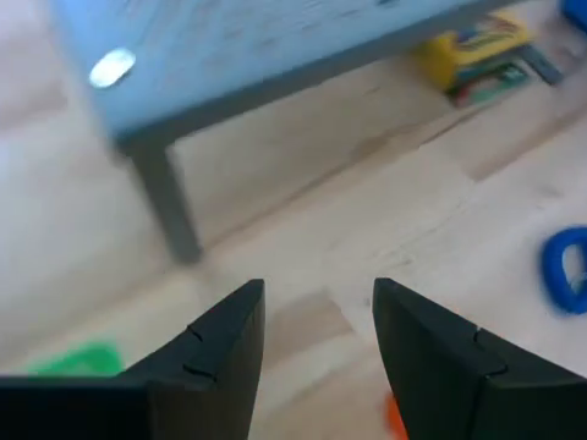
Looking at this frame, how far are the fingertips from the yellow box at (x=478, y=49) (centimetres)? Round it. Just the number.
26
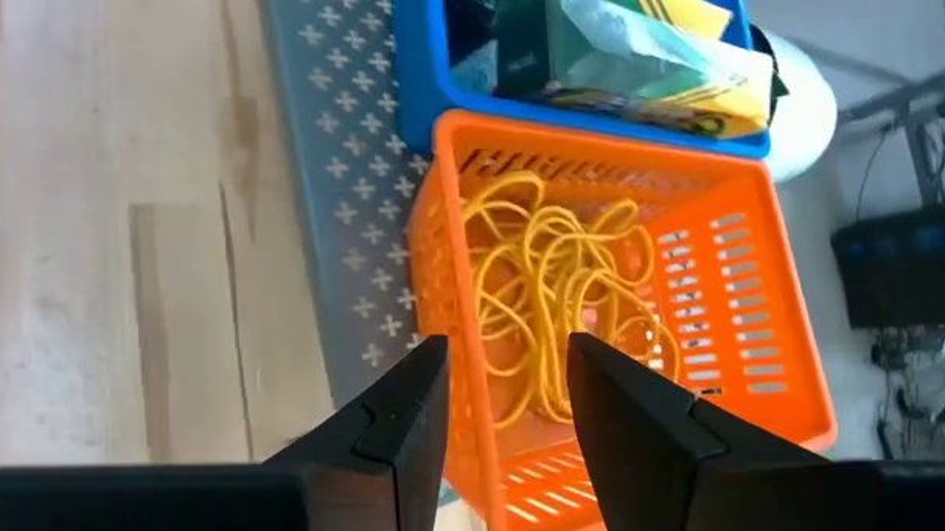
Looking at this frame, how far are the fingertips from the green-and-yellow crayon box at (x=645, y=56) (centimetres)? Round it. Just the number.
9
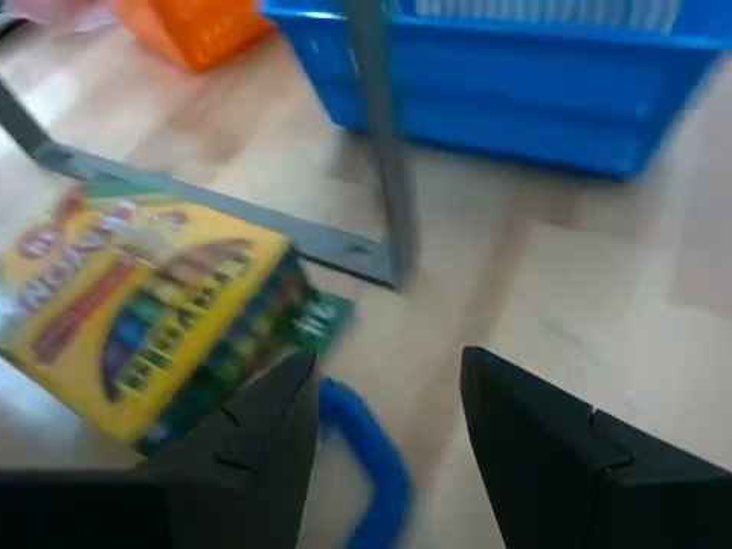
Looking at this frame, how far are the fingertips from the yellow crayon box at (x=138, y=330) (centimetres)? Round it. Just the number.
8
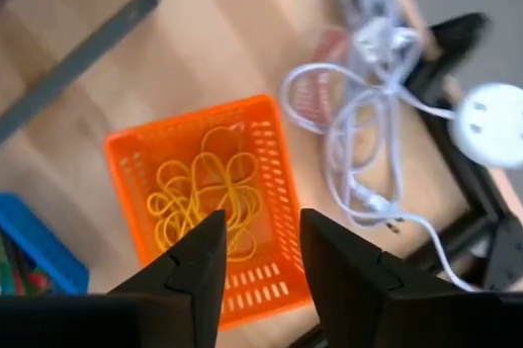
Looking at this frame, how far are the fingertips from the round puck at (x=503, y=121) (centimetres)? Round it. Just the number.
25
